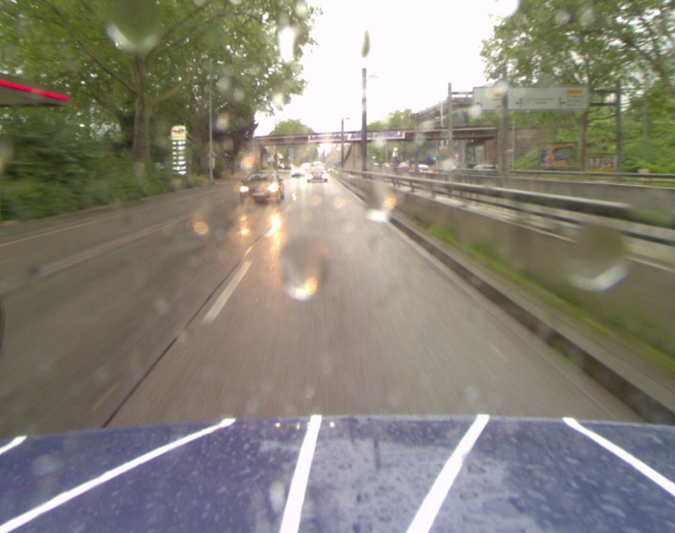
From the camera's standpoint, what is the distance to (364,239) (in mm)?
10806

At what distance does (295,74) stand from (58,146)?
115 feet

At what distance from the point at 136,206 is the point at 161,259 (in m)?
10.6

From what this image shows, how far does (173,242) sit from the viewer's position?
11349mm

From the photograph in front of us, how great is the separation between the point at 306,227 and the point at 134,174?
15.3 metres

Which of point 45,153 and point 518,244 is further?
point 45,153

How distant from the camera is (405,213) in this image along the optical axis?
45.0 feet

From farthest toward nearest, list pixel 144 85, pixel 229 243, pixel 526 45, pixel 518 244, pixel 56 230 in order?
pixel 526 45 > pixel 144 85 > pixel 56 230 > pixel 229 243 > pixel 518 244

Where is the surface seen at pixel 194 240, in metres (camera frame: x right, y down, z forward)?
(-3.41, -0.63, 11.71)

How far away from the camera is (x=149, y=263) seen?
899cm

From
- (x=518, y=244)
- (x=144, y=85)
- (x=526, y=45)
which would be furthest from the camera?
(x=526, y=45)

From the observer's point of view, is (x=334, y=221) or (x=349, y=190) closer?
(x=334, y=221)

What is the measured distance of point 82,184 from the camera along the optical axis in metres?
16.2

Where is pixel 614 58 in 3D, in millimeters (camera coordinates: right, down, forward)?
(24362, -18111, 41766)

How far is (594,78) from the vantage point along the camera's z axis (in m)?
38.7

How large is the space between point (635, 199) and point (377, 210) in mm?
8344

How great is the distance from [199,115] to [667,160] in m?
48.7

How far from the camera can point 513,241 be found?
243 inches

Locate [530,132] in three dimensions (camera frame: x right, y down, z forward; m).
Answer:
(24.73, -17.22, 62.36)

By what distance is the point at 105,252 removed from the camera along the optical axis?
9.59 m

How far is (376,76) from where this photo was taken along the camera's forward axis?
84.4ft

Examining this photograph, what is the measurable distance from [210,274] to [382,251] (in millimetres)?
3190

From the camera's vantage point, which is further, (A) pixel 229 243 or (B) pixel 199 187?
(B) pixel 199 187
